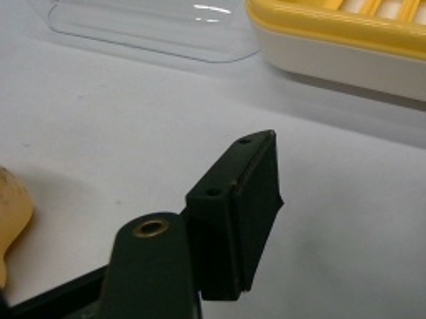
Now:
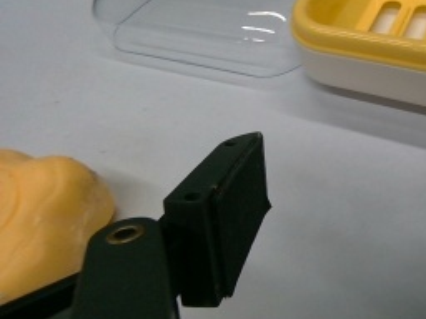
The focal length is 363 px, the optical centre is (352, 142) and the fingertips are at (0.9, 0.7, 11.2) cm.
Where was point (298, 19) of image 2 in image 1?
out of view
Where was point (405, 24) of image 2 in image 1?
[375, 7]
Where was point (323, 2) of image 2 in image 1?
out of view
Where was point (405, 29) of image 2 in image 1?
[375, 12]
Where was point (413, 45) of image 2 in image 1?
[386, 25]
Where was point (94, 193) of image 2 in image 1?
[1, 194]
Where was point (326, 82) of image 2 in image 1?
[289, 68]
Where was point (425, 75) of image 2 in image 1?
[396, 59]
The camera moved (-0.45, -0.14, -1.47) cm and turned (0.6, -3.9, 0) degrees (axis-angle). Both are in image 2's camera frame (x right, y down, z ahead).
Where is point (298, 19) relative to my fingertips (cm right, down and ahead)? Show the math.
Same point in image 1: out of view, so can't triangulate
Depth ≈ 14.8 cm
Right of the camera = (x - centre x) × depth / focal length = (298 - 352) × 14.8 / 363 = -2.2 cm
Down from the camera = (y - centre y) × depth / focal length = (19 - 142) × 14.8 / 363 = -5.0 cm
From the fingertips = (right, down, depth) - fingertips = (-2.2, -5.0, 14.8) - (0.9, 0.7, 11.2) = (-3.1, -5.7, 3.6) cm
Between the fingers? no
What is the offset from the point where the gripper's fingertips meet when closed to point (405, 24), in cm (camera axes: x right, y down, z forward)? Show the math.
Same point in image 1: (375, 7)
Lens distortion: small, but the parallax is too slight for a reliable depth
Depth ≈ 18.1 cm
Right of the camera = (x - centre x) × depth / focal length = (405 - 352) × 18.1 / 363 = 2.6 cm
Down from the camera = (y - centre y) × depth / focal length = (24 - 142) × 18.1 / 363 = -5.9 cm
From the fingertips = (right, down, depth) - fingertips = (2.6, -5.9, 18.1) - (0.9, 0.7, 11.2) = (1.7, -6.6, 6.9) cm
Between the fingers? no
